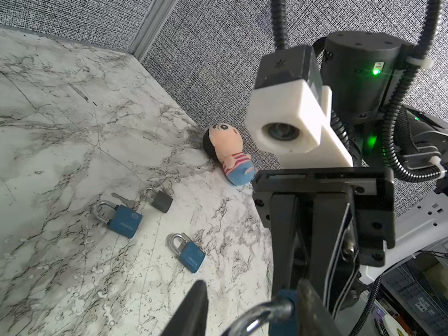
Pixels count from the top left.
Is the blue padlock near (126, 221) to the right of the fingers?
No
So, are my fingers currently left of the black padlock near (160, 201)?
No
